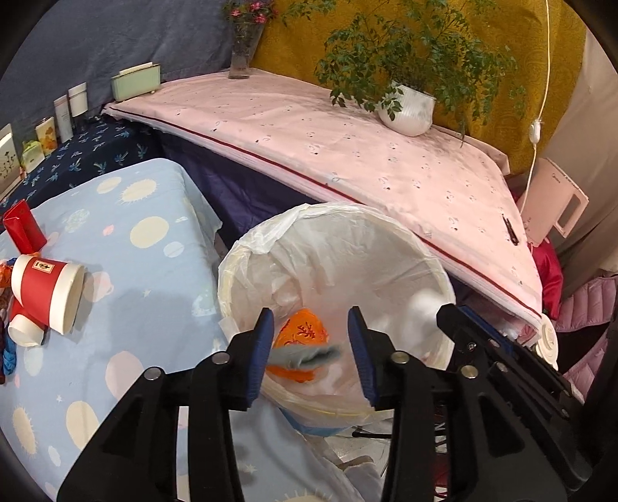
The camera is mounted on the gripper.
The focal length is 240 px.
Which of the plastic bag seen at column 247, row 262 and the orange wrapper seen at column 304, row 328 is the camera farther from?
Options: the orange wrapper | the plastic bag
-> the orange wrapper
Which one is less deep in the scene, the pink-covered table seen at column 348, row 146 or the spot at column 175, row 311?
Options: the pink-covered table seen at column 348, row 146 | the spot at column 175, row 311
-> the spot at column 175, row 311
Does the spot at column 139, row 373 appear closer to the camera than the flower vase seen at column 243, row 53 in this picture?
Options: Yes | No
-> Yes
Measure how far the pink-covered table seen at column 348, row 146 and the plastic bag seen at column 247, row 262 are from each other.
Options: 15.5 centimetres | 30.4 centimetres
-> 30.4 centimetres
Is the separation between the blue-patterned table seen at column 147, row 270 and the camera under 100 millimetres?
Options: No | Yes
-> No
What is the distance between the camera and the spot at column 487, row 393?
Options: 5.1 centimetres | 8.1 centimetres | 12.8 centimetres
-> 5.1 centimetres
